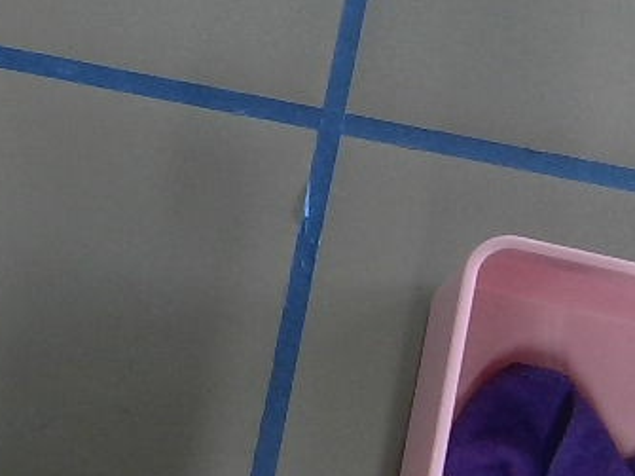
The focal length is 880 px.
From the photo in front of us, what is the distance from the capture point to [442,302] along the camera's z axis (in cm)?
33.9

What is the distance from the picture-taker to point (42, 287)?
1.229 feet

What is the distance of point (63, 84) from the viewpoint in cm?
38.2

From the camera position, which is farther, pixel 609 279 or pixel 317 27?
pixel 317 27

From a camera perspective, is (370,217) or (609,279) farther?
(370,217)

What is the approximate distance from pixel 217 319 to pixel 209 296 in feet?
0.033

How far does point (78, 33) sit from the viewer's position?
0.384m

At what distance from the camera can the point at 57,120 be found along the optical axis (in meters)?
0.381

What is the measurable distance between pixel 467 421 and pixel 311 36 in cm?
17.8

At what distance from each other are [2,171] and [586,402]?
0.264 m

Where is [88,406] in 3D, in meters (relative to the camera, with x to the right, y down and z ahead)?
(-0.096, 0.071, 0.372)

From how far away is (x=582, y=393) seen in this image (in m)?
0.378

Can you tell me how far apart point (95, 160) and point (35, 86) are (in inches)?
1.72

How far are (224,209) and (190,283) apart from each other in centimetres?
3.5

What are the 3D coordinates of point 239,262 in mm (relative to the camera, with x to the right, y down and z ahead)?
(-34, 11, 380)

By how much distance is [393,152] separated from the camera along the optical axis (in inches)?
15.23

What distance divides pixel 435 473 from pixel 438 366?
0.127 feet

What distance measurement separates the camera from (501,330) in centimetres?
37.9

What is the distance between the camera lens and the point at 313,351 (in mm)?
378

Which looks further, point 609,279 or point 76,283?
point 76,283

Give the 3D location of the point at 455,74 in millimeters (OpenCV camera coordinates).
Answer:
(62, -73, 391)
